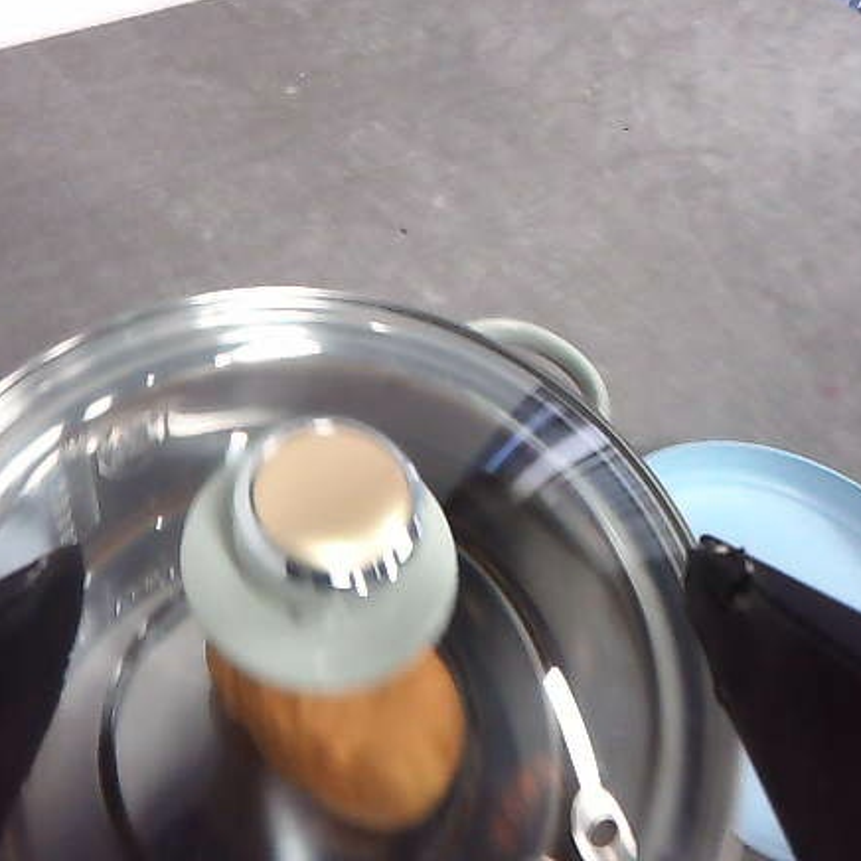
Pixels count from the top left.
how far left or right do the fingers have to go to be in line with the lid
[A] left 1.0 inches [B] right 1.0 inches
[A]
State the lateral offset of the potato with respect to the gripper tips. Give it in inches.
left 0.5 inches
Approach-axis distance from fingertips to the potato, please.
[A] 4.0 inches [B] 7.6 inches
[A]
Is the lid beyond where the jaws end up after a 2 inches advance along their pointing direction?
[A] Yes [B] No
[A]
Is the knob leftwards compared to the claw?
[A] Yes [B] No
[A]
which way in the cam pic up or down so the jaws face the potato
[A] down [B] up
[A]
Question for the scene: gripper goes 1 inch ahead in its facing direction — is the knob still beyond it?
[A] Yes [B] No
[A]
